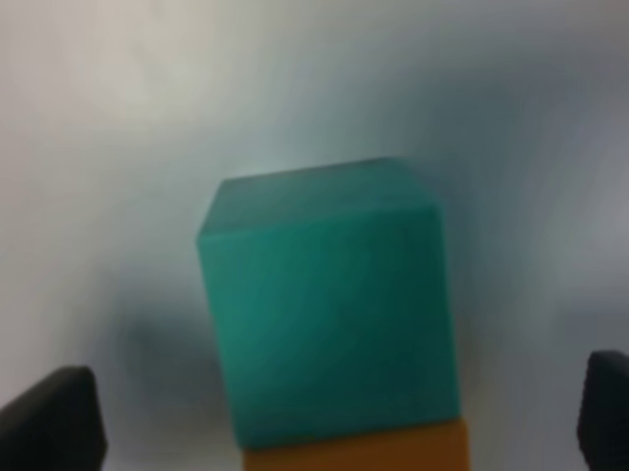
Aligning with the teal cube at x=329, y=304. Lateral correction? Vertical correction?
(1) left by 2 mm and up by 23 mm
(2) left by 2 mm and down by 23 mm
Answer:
(1)
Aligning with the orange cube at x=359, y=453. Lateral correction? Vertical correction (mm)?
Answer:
Right by 4 mm and down by 5 mm.
